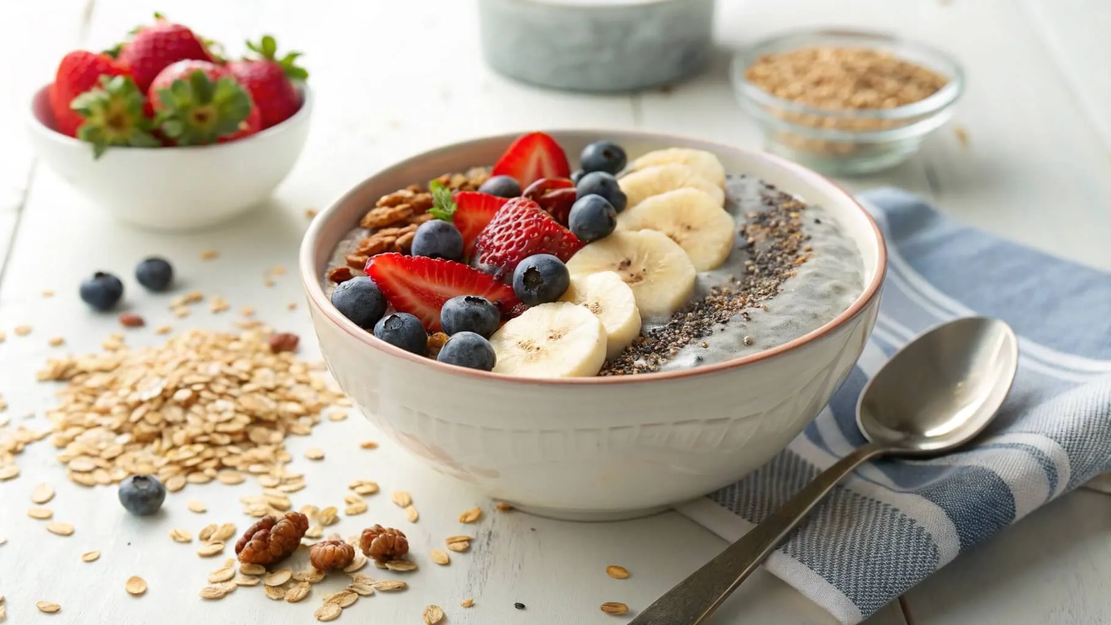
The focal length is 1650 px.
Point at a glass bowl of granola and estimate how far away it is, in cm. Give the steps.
Pixel: (845, 97)
Edges: (734, 90), (955, 101)
Size in pixels = √((955 - 734)² + (101 - 90)²) = 221 px
Physical size ≈ 9.1 cm
Depth = focal length · physical size / size in pixels = 1650 · 9.1 / 221 = 67.9 cm
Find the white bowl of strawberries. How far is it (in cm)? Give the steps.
Pixel: (173, 128)
Edges: (30, 128), (308, 126)
Size in pixels = √((308 - 30)² + (128 - 126)²) = 278 px
Physical size ≈ 10.1 cm
Depth = focal length · physical size / size in pixels = 1650 · 10.1 / 278 = 59.9 cm
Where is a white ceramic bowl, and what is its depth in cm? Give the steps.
Pixel: (593, 414)
Edges: (331, 370), (846, 374)
Size in pixels = √((846 - 331)² + (374 - 370)²) = 515 px
Physical size ≈ 13.3 cm
Depth = focal length · physical size / size in pixels = 1650 · 13.3 / 515 = 42.6 cm
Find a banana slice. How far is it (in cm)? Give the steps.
Pixel: (641, 268)
Edges: (583, 245), (693, 289)
Size in pixels = √((693 - 583)² + (289 - 245)²) = 118 px
Physical size ≈ 3.3 cm
Depth = focal length · physical size / size in pixels = 1650 · 3.3 / 118 = 46.1 cm
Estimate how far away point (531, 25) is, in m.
0.736
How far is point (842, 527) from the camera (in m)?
0.446
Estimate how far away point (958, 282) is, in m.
0.560
